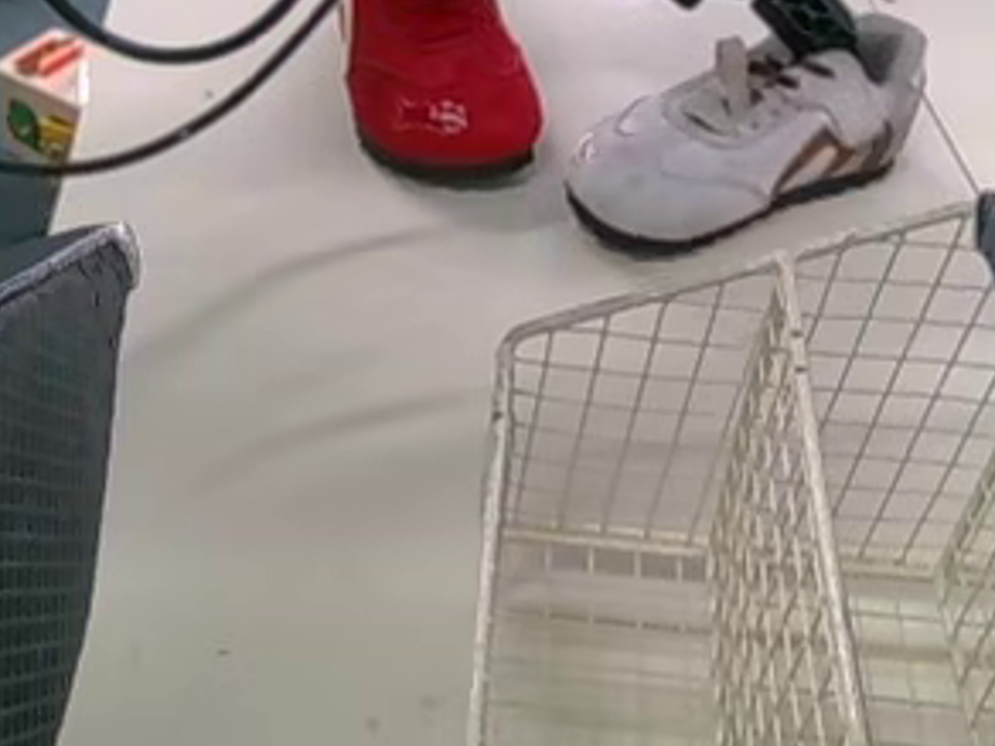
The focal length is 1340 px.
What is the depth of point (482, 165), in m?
0.532
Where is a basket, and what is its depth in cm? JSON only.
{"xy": [666, 580], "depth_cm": 41.1}
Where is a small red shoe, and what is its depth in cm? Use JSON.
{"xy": [448, 103], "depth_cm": 53.0}
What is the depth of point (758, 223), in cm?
54.7
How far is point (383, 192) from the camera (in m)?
0.545
